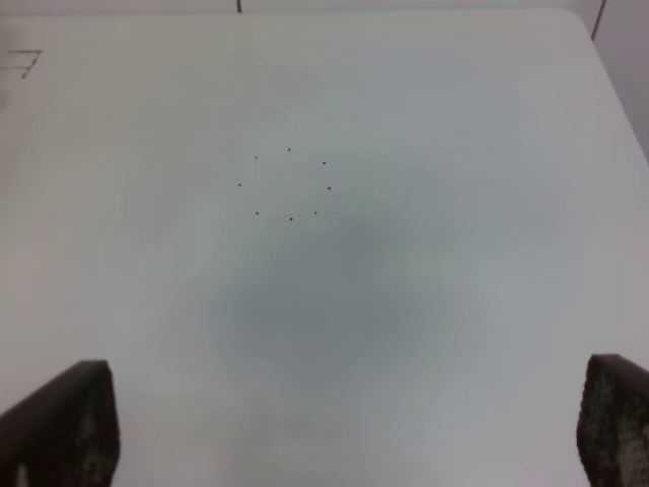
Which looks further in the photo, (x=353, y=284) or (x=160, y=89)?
(x=160, y=89)

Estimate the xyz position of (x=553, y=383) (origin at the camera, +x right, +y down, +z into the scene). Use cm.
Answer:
(14.8, 8.7, 39.5)

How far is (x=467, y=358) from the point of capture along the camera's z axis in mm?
409

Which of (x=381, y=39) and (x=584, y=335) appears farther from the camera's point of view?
(x=381, y=39)

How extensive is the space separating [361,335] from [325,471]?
0.096m

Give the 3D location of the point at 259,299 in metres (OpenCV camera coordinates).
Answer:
(-0.046, 0.038, 0.448)

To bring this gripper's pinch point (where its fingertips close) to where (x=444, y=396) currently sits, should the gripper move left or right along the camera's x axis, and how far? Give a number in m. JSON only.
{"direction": "right", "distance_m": 0.074}

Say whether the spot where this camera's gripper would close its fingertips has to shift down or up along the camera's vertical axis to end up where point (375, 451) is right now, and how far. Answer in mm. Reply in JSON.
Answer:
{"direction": "down", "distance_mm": 93}

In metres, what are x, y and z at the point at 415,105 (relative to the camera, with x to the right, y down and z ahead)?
(0.089, -0.137, 0.588)

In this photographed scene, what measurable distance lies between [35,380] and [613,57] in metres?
0.652

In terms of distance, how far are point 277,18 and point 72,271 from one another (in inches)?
15.24

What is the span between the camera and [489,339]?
41.8 cm

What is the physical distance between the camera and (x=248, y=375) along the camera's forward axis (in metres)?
0.409

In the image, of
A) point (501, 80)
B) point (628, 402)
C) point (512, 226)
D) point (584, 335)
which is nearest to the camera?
point (628, 402)

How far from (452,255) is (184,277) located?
0.205 m

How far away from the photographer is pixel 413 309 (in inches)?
17.15

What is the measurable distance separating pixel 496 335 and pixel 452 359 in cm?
3.6

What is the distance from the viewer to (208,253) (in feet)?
1.572

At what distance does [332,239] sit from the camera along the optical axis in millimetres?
482

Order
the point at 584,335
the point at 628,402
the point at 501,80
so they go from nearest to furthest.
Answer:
1. the point at 628,402
2. the point at 584,335
3. the point at 501,80

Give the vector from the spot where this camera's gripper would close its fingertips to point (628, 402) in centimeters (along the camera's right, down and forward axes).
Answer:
(4.6, -0.5, -1.8)

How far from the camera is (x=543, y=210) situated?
49.1cm

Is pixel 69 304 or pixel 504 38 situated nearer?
pixel 69 304

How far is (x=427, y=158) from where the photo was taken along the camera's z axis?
537 mm

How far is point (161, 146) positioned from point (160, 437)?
28.2 centimetres

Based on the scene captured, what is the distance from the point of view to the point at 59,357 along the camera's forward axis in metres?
0.424

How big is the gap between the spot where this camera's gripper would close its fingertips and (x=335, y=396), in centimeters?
28.5
